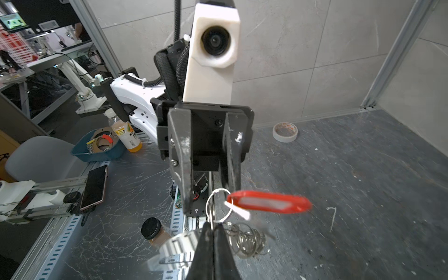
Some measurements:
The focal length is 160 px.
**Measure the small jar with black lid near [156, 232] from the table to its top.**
107 mm

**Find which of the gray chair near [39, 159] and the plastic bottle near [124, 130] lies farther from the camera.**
the gray chair

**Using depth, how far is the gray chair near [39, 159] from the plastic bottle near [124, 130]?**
585 mm

